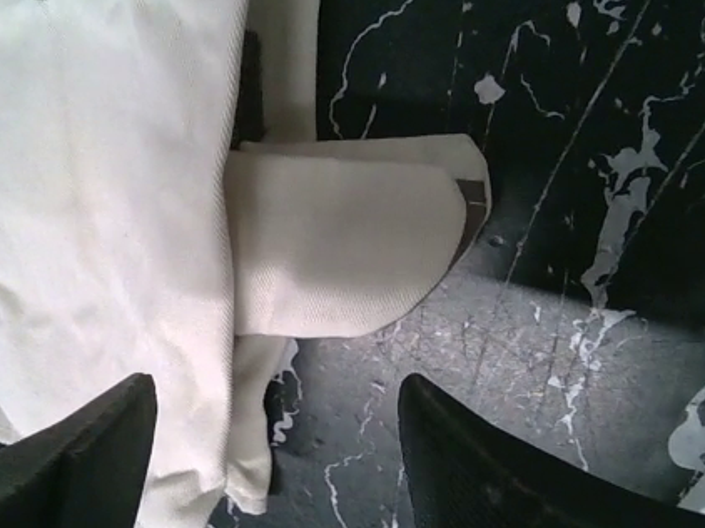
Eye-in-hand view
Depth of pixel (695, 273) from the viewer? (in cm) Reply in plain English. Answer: From the lens, pixel (695, 273) is about 15.5 centimetres away.
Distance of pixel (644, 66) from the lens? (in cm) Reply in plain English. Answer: The estimated depth of pixel (644, 66) from the camera is 14.6 centimetres.
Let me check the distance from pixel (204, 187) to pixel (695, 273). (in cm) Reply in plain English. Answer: From pixel (204, 187) to pixel (695, 273) it is 11.4 centimetres.
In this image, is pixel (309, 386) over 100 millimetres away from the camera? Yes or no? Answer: Yes.
